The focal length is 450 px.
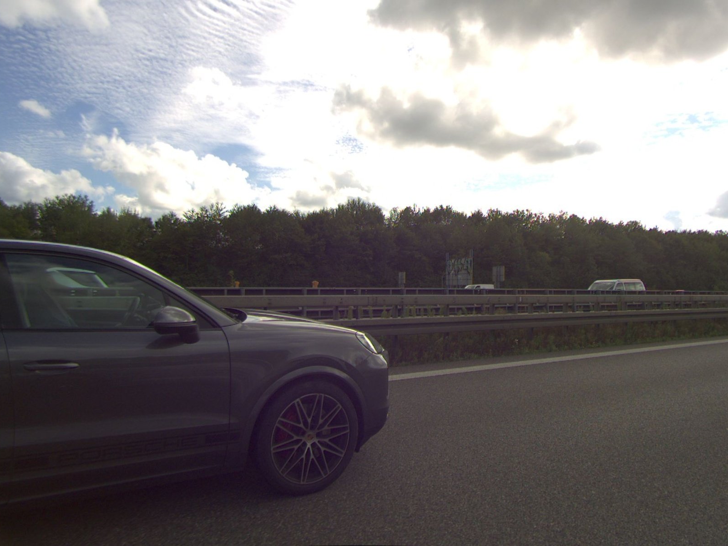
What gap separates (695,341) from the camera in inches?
445

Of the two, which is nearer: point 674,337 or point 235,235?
point 674,337

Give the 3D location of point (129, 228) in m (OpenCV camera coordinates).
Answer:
(-36.31, -6.57, 69.05)

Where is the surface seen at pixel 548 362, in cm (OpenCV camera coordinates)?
(336, 157, 820)

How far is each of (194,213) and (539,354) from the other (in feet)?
237

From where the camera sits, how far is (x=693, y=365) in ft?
26.2

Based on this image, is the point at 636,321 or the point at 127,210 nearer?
the point at 636,321

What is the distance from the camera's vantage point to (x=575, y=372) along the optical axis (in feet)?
23.9

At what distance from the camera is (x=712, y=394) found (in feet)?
19.9

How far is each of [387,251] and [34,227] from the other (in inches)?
2156

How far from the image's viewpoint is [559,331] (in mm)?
11331

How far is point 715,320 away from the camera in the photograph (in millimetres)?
15323

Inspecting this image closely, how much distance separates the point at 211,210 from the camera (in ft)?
231

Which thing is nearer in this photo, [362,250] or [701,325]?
[701,325]

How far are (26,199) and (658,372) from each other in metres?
82.6

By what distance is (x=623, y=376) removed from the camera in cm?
705

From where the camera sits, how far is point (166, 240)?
67311 mm

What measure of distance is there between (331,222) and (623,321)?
224ft

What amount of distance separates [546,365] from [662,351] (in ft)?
12.1

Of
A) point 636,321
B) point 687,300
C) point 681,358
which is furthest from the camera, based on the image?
point 687,300

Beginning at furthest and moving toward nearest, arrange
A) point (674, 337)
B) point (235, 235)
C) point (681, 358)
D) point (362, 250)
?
point (362, 250) → point (235, 235) → point (674, 337) → point (681, 358)

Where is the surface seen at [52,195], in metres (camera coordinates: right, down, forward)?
(-48.68, -11.60, 69.55)

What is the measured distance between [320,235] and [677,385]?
2848 inches
